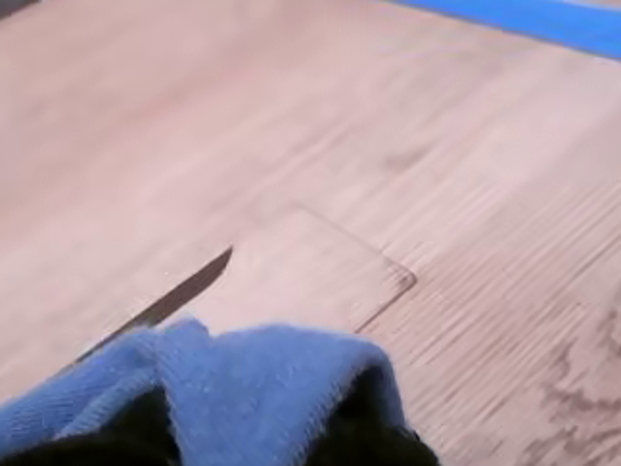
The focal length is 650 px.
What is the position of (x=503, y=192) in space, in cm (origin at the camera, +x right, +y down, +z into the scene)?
(9.0, -2.0, 32.9)

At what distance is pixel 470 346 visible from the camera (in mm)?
273

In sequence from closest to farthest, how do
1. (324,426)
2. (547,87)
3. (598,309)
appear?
1. (324,426)
2. (598,309)
3. (547,87)

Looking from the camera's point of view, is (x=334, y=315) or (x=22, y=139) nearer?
(x=334, y=315)

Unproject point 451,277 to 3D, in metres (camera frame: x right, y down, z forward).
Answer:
(0.059, 0.018, 0.297)

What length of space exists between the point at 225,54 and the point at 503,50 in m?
0.190

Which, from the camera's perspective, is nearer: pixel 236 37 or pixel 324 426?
pixel 324 426

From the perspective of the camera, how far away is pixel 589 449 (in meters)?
0.240

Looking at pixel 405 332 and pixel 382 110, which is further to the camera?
pixel 382 110

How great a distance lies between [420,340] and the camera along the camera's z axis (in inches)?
10.88

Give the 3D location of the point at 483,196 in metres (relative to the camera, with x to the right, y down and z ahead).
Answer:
(0.081, -0.018, 0.330)

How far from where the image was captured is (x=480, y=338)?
0.275m

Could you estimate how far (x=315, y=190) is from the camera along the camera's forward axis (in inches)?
13.70

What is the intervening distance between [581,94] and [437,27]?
11.7cm

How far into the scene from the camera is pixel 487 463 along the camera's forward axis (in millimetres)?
240

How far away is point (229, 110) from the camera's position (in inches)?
16.40

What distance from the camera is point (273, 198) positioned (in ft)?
1.142

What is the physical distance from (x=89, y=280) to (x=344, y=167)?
0.482 ft

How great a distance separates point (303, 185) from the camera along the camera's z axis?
0.352m

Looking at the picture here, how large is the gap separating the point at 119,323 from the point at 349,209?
4.91 inches

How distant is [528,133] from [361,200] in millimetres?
96

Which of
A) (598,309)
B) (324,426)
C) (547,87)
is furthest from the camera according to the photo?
(547,87)
